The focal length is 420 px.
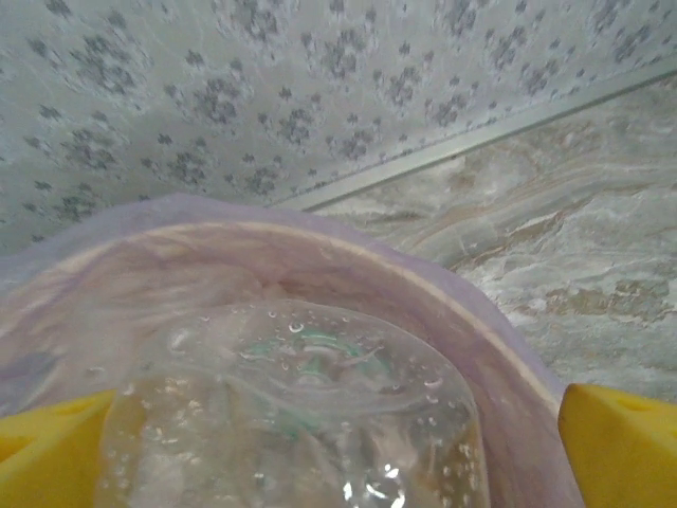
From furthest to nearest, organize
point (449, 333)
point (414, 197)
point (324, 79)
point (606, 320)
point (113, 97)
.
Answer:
1. point (414, 197)
2. point (606, 320)
3. point (324, 79)
4. point (113, 97)
5. point (449, 333)

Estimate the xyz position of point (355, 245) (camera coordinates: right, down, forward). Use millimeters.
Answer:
(4, -3, 143)

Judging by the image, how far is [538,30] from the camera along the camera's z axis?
0.414 meters

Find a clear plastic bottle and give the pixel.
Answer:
[308, 414]

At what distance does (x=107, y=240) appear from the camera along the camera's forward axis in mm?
151

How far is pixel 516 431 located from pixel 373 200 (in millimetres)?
378

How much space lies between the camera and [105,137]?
345mm

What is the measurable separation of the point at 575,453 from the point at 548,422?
35 mm

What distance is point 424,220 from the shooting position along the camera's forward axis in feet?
1.542

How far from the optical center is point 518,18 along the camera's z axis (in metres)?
0.390

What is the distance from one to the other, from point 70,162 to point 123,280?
0.262m

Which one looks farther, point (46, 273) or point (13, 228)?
point (13, 228)

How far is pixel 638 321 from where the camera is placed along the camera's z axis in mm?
403

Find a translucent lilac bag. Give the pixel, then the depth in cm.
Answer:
[465, 319], 13.0 cm

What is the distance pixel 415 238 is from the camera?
1.519 feet

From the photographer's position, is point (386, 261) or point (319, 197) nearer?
point (386, 261)

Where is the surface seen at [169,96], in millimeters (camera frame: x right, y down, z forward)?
(-141, -128, 333)

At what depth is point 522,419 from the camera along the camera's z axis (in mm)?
126

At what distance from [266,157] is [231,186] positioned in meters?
0.056
